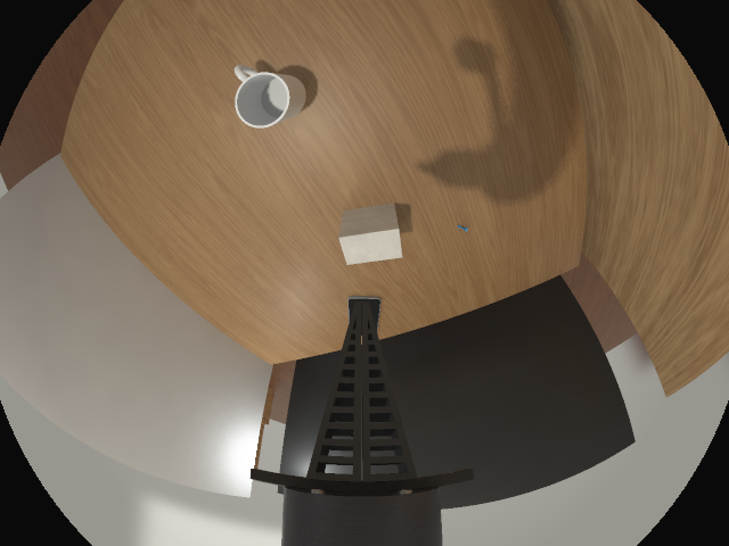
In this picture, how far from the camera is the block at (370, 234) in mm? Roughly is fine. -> 338
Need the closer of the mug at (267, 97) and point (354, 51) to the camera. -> point (354, 51)
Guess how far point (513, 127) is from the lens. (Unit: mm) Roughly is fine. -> 283
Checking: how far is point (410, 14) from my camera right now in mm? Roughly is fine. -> 181
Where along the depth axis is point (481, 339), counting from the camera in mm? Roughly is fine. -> 664
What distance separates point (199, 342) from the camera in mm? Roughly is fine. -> 602
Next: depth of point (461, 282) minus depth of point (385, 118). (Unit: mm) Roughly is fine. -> 222
